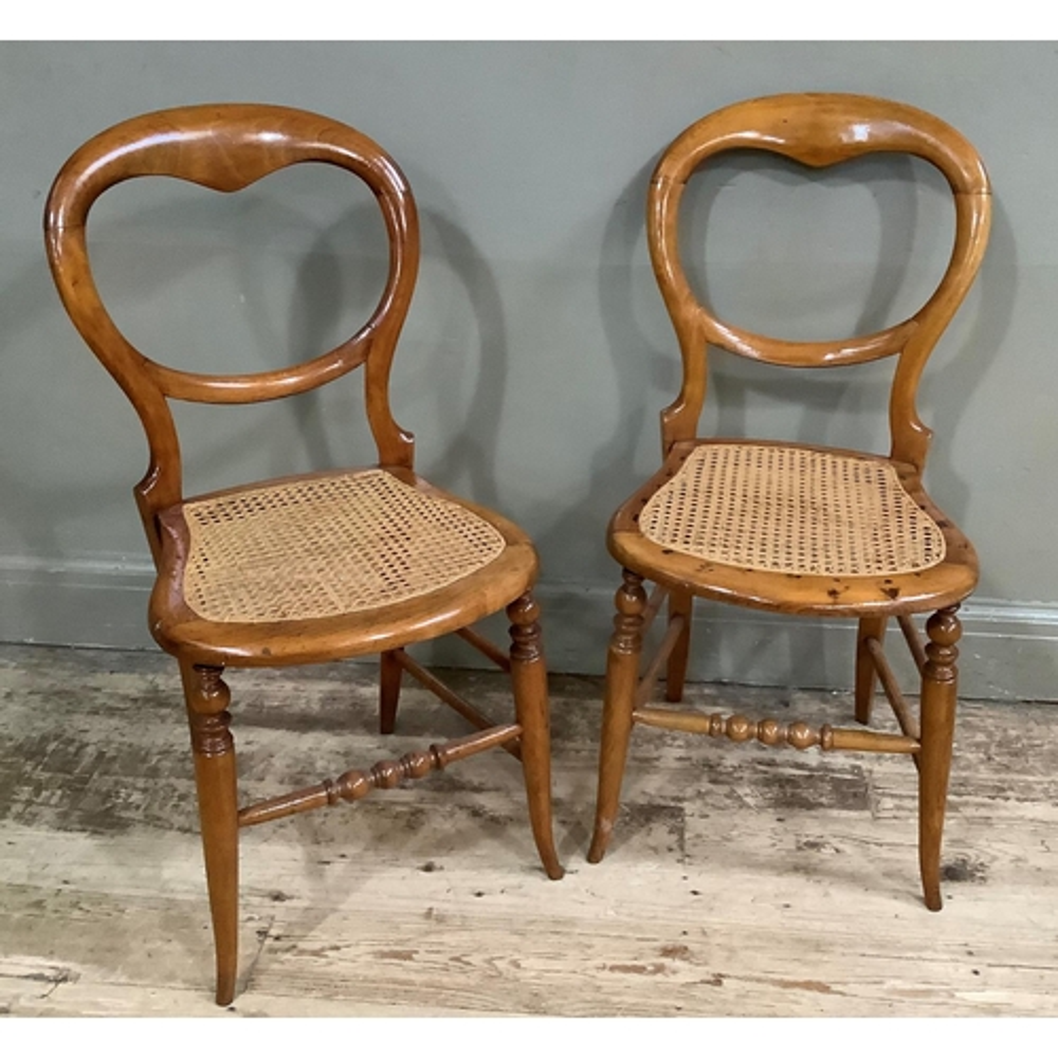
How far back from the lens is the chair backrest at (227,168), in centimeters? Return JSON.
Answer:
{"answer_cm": 199.3}
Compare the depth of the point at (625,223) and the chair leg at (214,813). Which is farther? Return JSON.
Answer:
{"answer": "point at (625,223)"}
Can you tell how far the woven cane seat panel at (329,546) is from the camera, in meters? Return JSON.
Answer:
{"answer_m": 1.933}
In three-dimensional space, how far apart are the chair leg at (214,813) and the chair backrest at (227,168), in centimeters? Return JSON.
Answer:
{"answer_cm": 75.0}
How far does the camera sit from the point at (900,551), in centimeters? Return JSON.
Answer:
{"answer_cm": 190.9}
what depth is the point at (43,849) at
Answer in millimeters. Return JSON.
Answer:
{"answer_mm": 2149}
